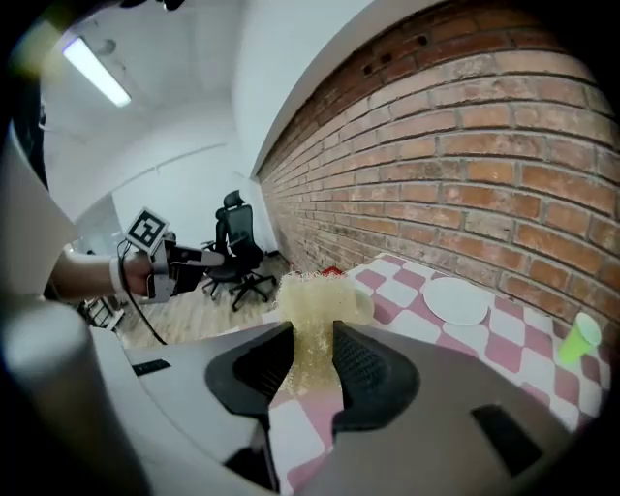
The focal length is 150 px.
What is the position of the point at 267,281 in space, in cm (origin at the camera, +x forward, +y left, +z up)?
(197.1, 61.6, -42.8)

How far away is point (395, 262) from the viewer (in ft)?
1.495

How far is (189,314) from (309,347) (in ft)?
7.841

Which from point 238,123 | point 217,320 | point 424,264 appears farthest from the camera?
point 238,123

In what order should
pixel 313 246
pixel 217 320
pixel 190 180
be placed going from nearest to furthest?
pixel 313 246
pixel 217 320
pixel 190 180

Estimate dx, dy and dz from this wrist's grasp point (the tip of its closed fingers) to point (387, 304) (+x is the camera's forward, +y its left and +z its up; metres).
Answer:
(0.204, -0.183, -0.073)

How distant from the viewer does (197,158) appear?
1855mm

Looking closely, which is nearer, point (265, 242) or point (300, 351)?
point (300, 351)

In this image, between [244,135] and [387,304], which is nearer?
[387,304]

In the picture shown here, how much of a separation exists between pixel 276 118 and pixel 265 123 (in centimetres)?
20.3

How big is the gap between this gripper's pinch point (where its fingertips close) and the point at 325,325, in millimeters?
21

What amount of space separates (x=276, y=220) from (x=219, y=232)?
31.30 inches

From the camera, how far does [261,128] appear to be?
0.859m

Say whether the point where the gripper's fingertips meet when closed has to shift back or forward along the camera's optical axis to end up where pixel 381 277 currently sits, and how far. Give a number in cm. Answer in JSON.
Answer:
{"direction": "forward", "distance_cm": 29.8}

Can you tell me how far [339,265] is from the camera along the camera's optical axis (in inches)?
35.17

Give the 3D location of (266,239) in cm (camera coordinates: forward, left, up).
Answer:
(275.5, 87.3, 20.8)

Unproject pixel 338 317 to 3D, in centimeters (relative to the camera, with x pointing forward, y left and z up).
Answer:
(11.9, -2.2, -5.7)

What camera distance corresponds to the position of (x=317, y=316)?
11.5 centimetres

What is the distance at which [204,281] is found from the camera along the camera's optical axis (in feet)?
7.714

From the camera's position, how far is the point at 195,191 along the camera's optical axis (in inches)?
79.02

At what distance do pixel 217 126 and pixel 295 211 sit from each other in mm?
2390

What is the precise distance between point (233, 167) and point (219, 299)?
7.093ft

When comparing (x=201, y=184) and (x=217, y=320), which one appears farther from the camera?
(x=201, y=184)

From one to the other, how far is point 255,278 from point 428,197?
1.978m

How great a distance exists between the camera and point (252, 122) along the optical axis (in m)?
1.018

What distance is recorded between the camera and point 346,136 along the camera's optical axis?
0.481 metres

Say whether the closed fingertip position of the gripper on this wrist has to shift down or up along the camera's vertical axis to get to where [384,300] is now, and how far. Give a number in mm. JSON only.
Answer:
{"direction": "down", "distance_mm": 68}
